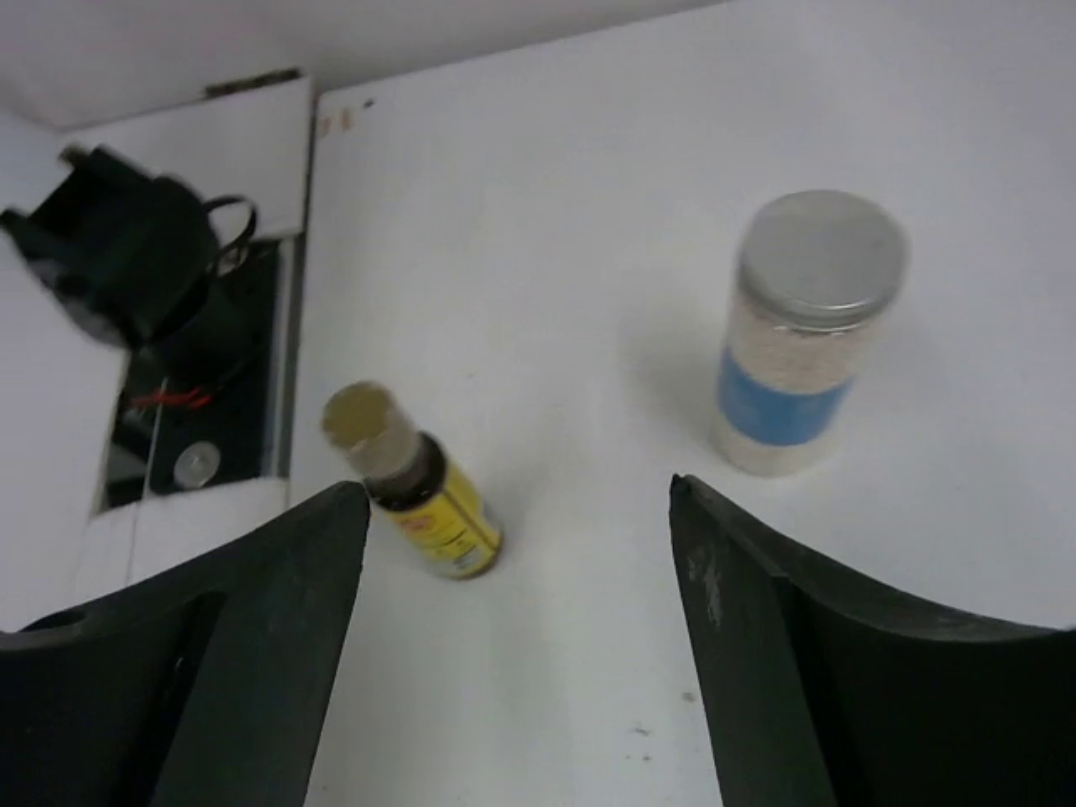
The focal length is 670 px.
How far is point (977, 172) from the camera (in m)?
0.423
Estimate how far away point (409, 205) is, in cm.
49.4
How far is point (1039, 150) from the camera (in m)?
0.423
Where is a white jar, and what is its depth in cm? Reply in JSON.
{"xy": [824, 256], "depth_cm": 23.3}
